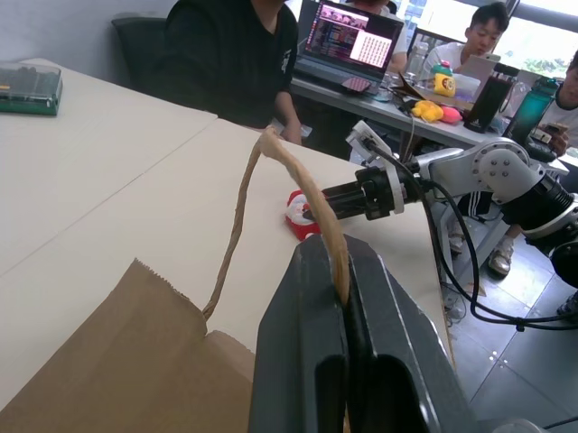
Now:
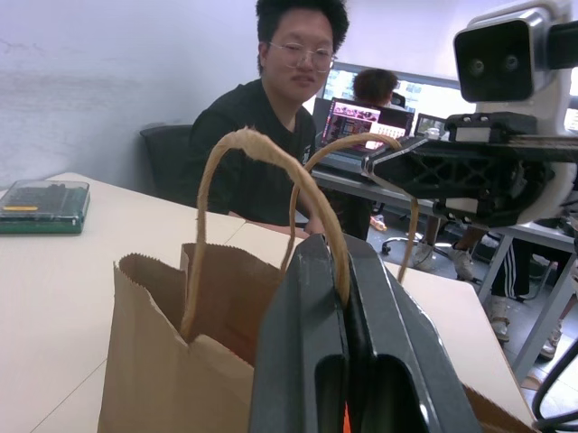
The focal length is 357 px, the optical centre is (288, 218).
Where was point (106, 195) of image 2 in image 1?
[78, 82]
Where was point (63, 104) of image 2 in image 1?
out of view
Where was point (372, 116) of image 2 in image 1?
[360, 23]
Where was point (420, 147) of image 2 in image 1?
moved
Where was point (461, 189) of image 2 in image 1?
moved
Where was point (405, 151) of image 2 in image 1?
moved
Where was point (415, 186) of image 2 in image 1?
moved
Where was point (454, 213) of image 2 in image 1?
moved
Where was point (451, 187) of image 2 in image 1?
moved
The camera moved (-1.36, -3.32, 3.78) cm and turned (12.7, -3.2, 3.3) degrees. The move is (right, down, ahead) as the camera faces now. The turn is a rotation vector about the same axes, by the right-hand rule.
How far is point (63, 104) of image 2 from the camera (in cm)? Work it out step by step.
In image 1: out of view, so can't triangulate
Estimated depth ≈ 72.7 cm
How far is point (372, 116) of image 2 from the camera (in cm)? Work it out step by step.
In image 1: (360, 23)
Lens distortion: small
Without the rotation = (360, 23) rotated by (-12.7, 3.2, -3.3) degrees = (365, 110)
Parallax in x = 365 - 372 = -7 px, too small to triangulate
Estimated depth ≈ 104.0 cm
